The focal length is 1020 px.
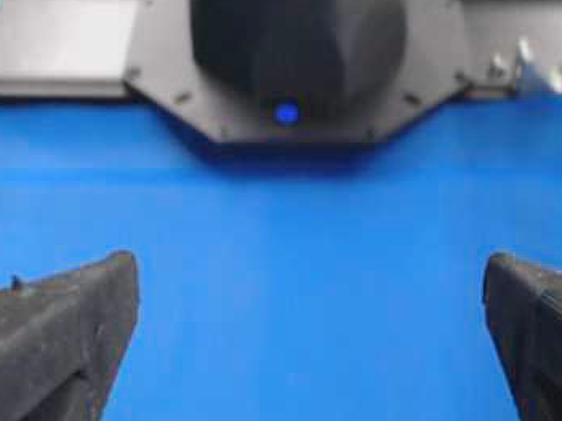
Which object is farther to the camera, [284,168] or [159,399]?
[284,168]

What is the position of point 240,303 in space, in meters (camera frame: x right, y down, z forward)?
(-0.019, 0.044, 0.487)

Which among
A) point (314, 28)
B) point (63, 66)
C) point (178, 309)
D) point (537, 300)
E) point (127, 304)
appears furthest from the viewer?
point (63, 66)

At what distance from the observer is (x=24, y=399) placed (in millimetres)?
119

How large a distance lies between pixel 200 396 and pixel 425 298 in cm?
12.0

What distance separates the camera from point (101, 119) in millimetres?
579

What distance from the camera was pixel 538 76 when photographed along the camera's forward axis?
57.2cm

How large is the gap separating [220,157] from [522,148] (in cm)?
16.7

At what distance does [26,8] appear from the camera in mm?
696

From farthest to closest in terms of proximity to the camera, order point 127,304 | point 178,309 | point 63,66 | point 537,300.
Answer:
point 63,66
point 178,309
point 127,304
point 537,300

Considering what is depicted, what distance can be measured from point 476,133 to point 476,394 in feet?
0.568

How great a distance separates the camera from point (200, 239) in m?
0.519

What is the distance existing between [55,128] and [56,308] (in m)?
0.460

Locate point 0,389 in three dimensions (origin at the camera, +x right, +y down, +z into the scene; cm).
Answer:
(-3.1, 2.0, 11.2)

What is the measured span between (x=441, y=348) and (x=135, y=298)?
12.38 inches

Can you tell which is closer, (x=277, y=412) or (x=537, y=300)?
(x=537, y=300)

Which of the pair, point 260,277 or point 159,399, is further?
point 260,277

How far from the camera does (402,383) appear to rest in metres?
0.451

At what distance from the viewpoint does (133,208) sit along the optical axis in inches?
21.10

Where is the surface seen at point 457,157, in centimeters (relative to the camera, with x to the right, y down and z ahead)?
(9.7, -2.9, 56.0)

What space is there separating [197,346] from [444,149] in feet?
0.609

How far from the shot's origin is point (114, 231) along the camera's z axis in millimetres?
524

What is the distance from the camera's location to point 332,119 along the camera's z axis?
554mm
